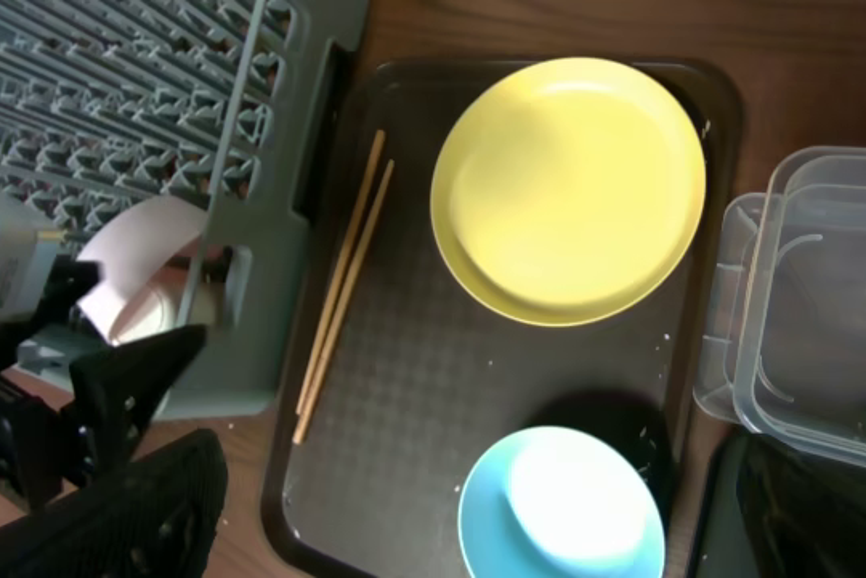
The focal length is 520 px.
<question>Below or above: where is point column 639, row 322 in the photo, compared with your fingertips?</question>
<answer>Above.</answer>
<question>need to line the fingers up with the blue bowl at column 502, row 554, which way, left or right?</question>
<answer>Right.</answer>
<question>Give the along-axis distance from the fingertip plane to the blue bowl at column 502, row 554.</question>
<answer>Around 16.2 centimeters.</answer>
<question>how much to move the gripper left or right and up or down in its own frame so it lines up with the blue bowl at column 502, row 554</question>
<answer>1.7 centimeters to the right / 22.7 centimeters down.</answer>
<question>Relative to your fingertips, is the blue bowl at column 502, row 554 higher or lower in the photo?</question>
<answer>Lower.</answer>
